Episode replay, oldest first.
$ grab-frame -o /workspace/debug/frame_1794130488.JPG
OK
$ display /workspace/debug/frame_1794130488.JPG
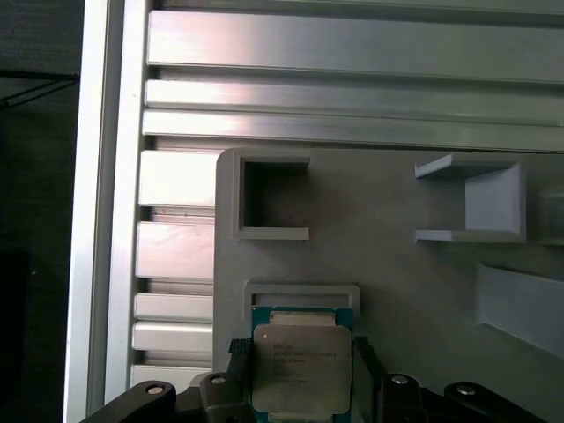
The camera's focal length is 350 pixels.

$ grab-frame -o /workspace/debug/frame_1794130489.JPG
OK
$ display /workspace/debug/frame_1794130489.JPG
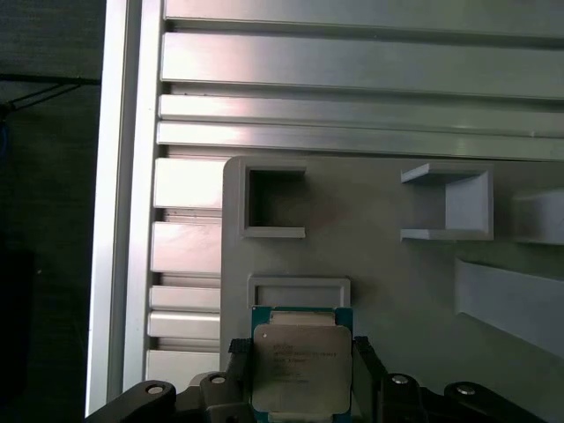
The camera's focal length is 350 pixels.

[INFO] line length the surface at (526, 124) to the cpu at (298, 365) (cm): 20.4
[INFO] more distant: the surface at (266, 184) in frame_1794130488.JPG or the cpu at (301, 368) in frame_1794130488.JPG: surface at (266, 184) in frame_1794130488.JPG
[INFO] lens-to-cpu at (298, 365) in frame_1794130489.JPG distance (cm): 14.9
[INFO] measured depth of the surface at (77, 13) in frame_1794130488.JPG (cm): 107.0
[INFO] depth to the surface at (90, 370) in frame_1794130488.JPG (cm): 19.2
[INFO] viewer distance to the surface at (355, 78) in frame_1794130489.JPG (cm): 21.9
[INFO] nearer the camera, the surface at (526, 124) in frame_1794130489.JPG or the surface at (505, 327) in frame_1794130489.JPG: surface at (505, 327) in frame_1794130489.JPG
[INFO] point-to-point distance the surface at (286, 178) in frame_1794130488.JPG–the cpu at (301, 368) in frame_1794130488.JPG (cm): 9.3
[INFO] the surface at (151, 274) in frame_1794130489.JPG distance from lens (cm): 21.8
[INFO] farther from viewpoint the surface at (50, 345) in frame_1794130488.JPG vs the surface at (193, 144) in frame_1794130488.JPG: surface at (50, 345) in frame_1794130488.JPG
